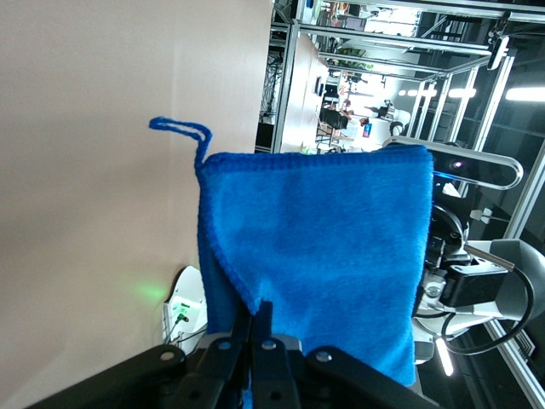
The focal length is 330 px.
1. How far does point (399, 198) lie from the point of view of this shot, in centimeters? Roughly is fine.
It's roughly 18 cm from the lens.
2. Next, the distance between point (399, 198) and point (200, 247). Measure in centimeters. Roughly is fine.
It's about 11 cm.
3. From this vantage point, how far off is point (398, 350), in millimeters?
179 mm.
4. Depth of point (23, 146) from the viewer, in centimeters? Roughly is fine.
Point (23, 146) sits about 42 cm away.
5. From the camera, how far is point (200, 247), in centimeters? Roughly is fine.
About 15 cm from the camera.
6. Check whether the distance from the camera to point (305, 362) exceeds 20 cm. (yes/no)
no
